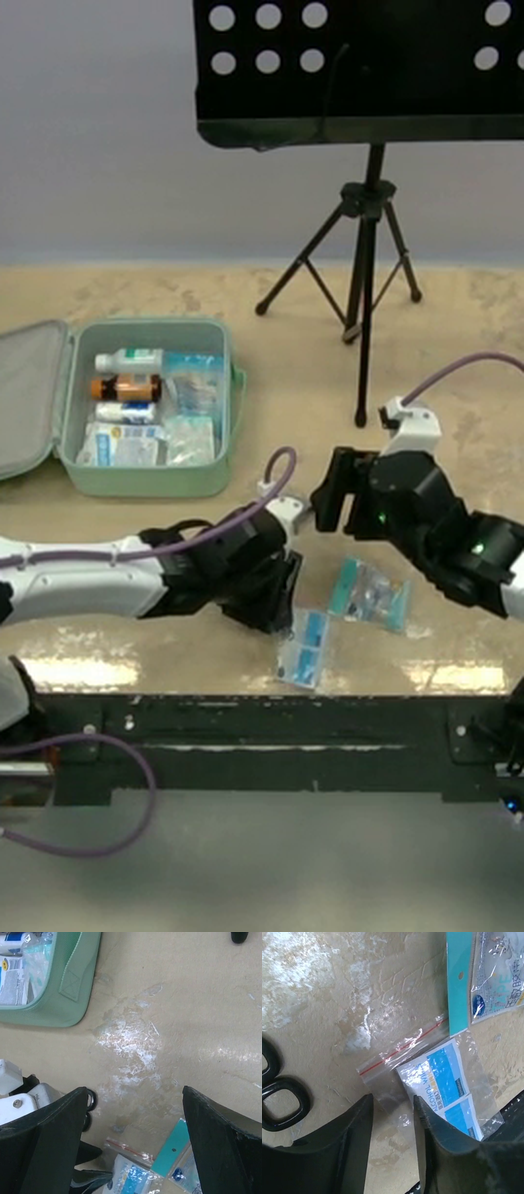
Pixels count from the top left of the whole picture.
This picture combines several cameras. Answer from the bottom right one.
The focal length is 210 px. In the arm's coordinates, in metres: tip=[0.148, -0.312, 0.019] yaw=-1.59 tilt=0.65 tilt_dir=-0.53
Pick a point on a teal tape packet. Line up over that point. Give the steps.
Teal tape packet: at (504, 969)
Spot straight below the gripper: (388, 1095)
Gap right in the picture ≈ 0.085 m
Gap up in the picture ≈ 0.089 m
Picture right, in the arm's axes = (cos(yaw), sin(yaw)) = (cos(-1.59), sin(-1.59)) = (-0.019, -1.000)
Picture up, in the arm's axes = (-sin(yaw), cos(yaw)) = (1.000, -0.019)
Move = gap right × picture right + gap up × picture up = 0.085 × (-0.019, -1.000) + 0.089 × (1.000, -0.019) = (0.087, -0.087) m
New position = tip + move = (0.148, -0.312) + (0.087, -0.087) = (0.235, -0.399) m
Distance to move = √(0.087² + (-0.087)²) = 0.123 m
Lined up before the move (within 0.02 m)? 0.123 ≥ 0.02, so no
